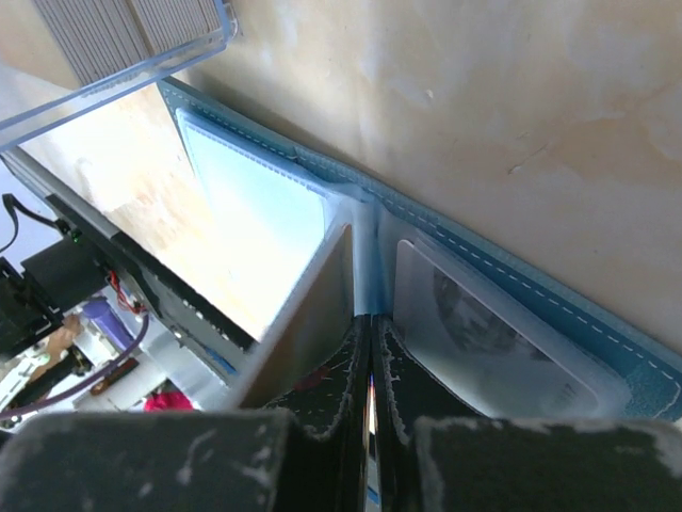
distance between the spot at pixel (374, 376) and the spot at pixel (575, 353) (mm) = 42
the spot at pixel (611, 89) depth estimate (mm) = 61
the spot at pixel (552, 205) depth (mm) = 79
